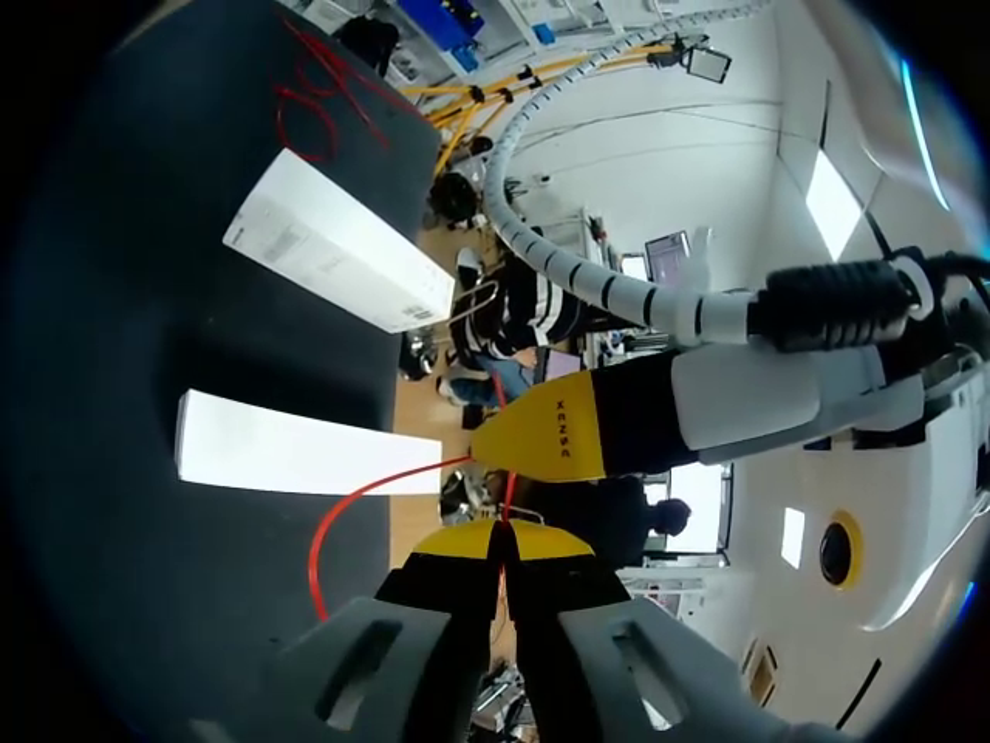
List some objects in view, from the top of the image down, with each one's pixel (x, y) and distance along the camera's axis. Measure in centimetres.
white box: [296, 222]; 22.0 cm
computer monitor: [665, 256]; 211.0 cm
computer monitor: [633, 265]; 226.3 cm
white box: [331, 446]; 24.1 cm

